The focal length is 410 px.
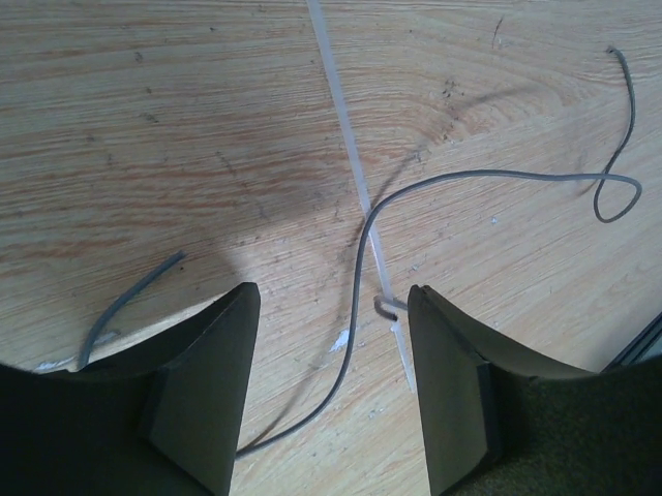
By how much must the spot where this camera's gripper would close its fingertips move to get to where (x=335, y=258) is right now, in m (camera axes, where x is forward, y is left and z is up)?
(0.033, -0.008, 0.014)

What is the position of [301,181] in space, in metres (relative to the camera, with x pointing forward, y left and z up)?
(0.160, 0.012, 0.027)

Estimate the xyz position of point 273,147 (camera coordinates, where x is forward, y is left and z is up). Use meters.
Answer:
(0.149, 0.021, 0.038)

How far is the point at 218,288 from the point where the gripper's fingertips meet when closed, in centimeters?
3.7

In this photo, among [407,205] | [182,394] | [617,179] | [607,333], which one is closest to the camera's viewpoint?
[182,394]

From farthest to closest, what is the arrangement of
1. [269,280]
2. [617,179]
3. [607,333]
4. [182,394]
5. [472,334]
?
[607,333]
[617,179]
[269,280]
[472,334]
[182,394]

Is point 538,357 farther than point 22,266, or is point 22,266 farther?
point 22,266

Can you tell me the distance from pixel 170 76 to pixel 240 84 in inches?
0.90

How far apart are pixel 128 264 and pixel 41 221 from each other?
0.027 meters

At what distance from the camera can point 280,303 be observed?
17.2 cm

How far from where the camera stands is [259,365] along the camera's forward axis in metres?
0.175

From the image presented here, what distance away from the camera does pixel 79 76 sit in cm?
11.0

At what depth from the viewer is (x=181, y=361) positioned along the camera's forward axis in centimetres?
7.7

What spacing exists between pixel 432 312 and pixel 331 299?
0.080 metres

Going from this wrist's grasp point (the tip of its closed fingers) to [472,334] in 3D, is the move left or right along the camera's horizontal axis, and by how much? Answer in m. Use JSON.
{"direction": "right", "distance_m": 0.039}

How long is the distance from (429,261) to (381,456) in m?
0.128

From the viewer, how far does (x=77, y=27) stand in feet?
0.349

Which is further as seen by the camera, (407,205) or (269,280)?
(407,205)

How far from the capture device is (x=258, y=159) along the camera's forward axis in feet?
0.483

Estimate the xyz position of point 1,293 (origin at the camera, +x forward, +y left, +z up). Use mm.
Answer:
(114, 94, -13)

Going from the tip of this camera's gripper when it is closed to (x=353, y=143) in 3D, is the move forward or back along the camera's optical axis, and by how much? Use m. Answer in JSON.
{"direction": "forward", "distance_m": 0.020}

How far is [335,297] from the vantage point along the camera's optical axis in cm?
19.0

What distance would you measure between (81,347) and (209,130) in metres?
0.082

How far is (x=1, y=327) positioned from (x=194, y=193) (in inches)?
2.67

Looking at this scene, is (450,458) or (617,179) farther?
(617,179)

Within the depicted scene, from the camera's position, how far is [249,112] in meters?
0.140

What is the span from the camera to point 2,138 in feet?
0.341
